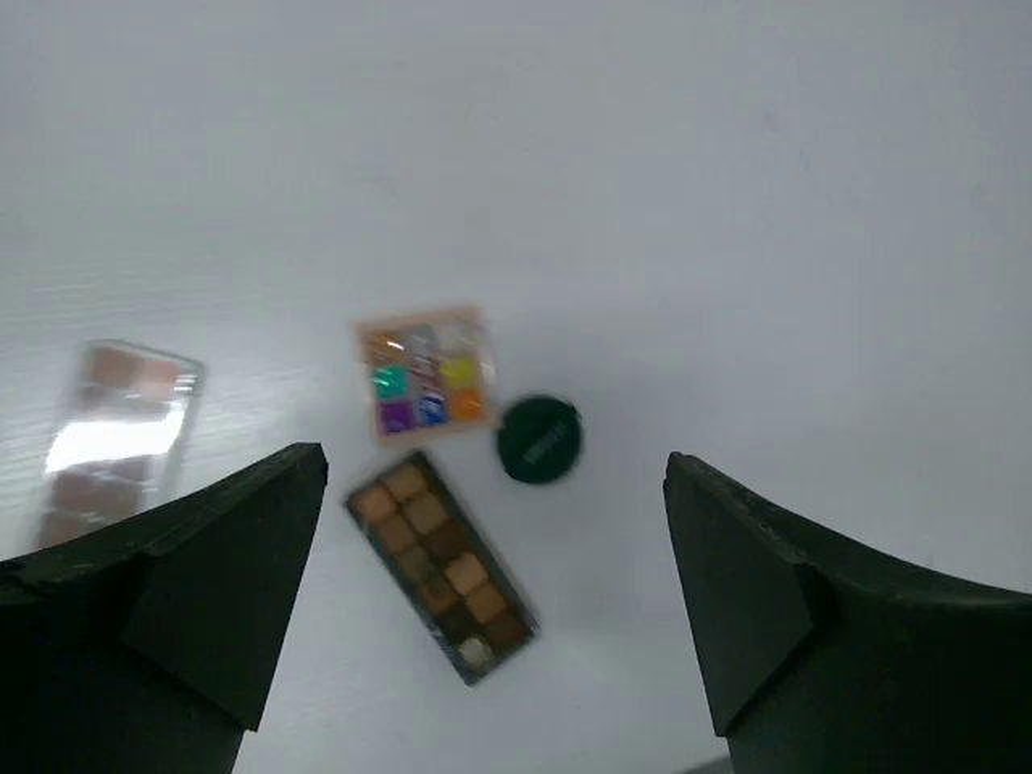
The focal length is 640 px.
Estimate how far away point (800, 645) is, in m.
0.08
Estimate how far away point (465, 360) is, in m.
0.36
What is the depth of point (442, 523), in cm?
35.2
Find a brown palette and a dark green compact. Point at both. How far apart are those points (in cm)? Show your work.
Brown palette: at (407, 511), depth ~ 34.7 cm
Dark green compact: at (539, 439), depth ~ 36.3 cm
Difference in the image plane ~ 8.2 cm
Depth difference = 36.3 - 34.7 = 1.6 cm
Total distance = sqrt(difference in the image plane**2 + depth difference**2) = sqrt(8.2**2 + 1.6**2) = 8.4 cm
